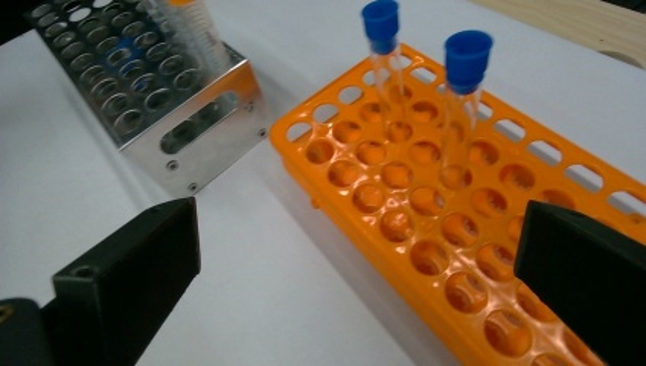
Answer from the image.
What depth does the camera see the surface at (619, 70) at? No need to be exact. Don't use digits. twenty-six centimetres
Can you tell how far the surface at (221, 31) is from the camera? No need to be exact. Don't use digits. thirty-seven centimetres
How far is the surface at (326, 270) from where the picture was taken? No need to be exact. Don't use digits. twenty-two centimetres
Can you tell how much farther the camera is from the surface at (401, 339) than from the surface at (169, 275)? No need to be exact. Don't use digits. eleven centimetres
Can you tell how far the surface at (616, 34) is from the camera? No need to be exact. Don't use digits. thirty centimetres
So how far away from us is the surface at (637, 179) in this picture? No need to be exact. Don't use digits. twenty-one centimetres
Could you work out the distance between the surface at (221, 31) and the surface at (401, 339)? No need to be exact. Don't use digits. thirty-six centimetres
